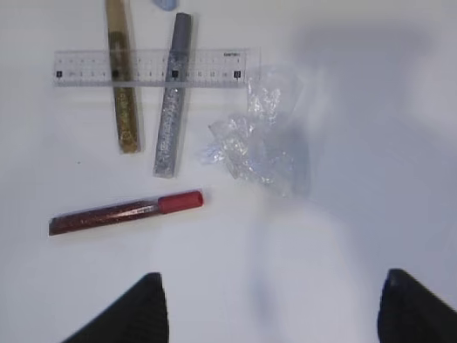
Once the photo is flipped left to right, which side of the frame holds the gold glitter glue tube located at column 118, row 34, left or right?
right
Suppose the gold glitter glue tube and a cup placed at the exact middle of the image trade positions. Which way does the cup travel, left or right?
left
